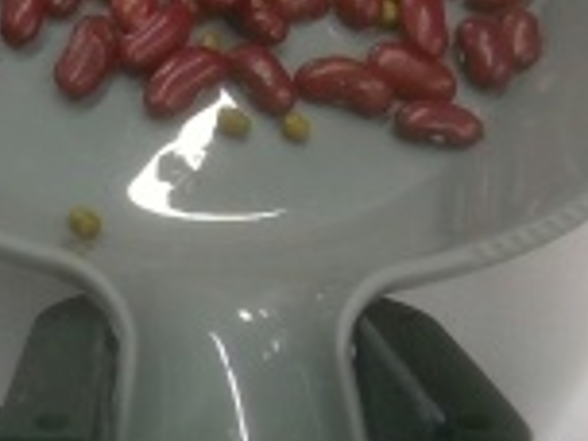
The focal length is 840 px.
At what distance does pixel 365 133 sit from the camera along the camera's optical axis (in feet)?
0.49

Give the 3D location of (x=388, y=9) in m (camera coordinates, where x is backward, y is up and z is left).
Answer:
(-0.166, 0.039, -0.016)

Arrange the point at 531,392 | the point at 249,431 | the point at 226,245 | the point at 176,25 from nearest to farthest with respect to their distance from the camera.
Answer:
the point at 249,431 → the point at 226,245 → the point at 176,25 → the point at 531,392

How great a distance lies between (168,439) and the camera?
0.269ft

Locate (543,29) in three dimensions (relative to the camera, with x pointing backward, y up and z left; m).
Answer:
(-0.171, 0.035, -0.045)

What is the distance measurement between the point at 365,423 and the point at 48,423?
3.4 cm

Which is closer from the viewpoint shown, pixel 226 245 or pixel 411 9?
pixel 226 245

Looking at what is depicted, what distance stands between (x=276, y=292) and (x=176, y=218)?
0.04 meters

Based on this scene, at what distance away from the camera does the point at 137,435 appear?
8.2cm

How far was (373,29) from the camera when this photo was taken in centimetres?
16.5

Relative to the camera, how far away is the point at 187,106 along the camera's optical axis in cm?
14.4

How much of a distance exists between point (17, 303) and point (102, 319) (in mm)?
82

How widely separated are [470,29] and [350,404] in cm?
9.7

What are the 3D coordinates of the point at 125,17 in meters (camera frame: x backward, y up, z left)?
(-0.148, 0.035, 0.030)

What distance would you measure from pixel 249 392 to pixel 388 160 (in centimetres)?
7.0

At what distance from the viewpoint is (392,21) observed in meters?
0.17

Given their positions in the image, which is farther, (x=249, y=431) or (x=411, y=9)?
(x=411, y=9)

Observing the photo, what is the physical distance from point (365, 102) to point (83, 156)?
0.160 ft

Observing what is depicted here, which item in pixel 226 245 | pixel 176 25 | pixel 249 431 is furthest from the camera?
pixel 176 25

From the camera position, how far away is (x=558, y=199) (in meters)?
0.11

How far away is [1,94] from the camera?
13.7 cm

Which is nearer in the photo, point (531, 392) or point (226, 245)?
point (226, 245)

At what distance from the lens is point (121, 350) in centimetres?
8.6
